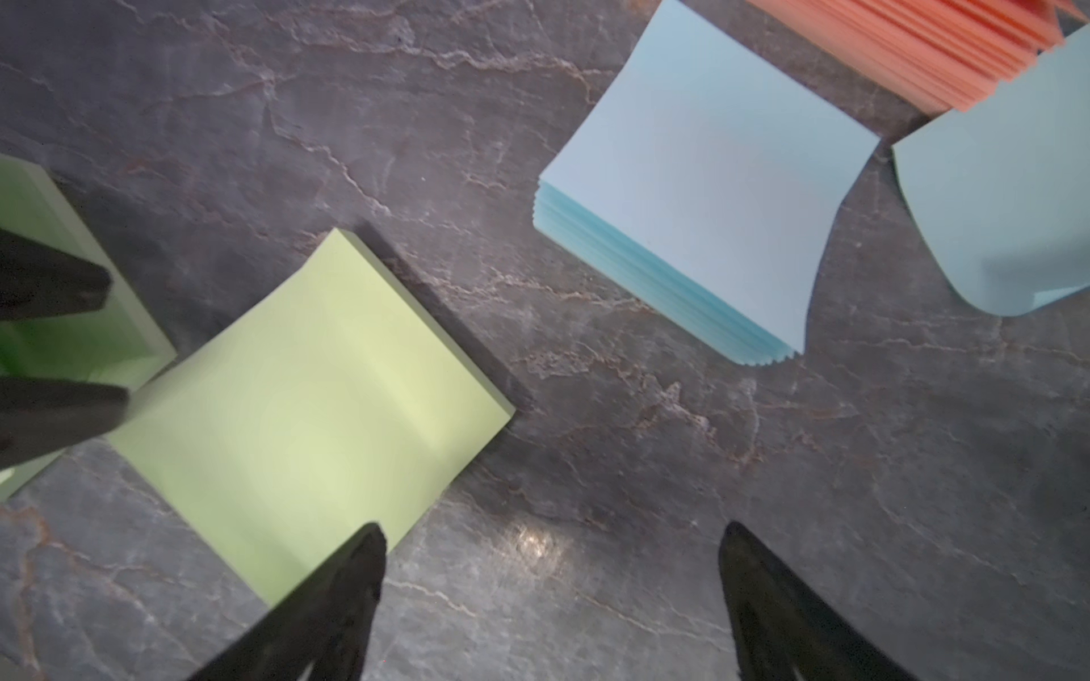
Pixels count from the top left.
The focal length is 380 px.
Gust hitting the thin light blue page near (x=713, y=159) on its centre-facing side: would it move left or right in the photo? right
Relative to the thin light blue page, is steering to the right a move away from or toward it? toward
